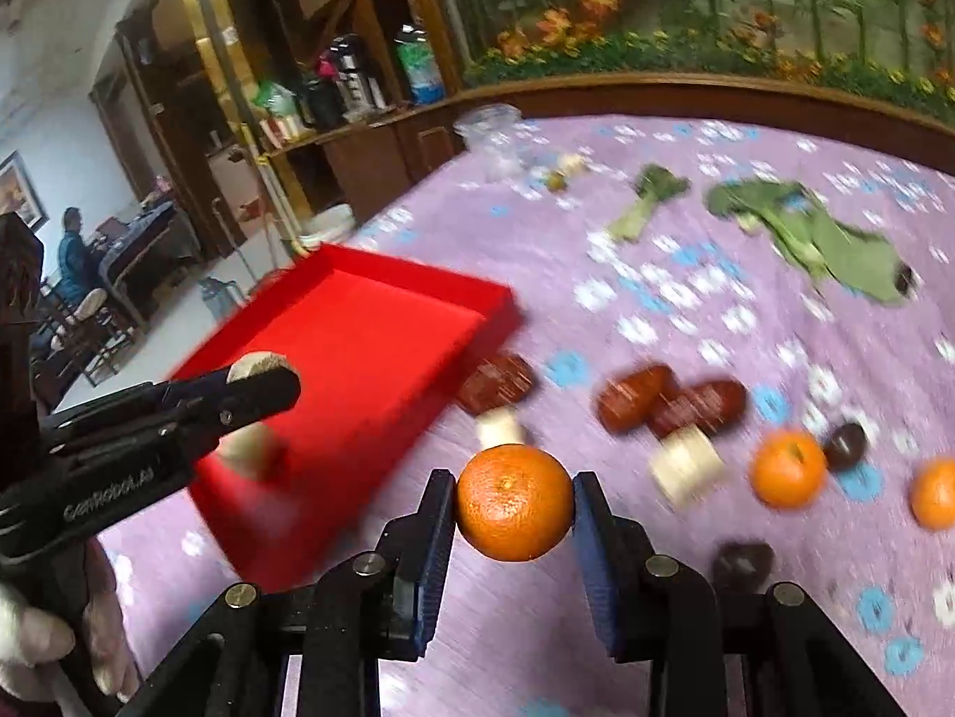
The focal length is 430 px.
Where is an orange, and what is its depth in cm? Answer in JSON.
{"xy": [513, 489], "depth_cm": 10.6}
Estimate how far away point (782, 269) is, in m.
0.275
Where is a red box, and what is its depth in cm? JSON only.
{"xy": [380, 337], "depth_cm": 31.7}
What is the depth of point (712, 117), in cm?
98.9
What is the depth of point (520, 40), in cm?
111.6
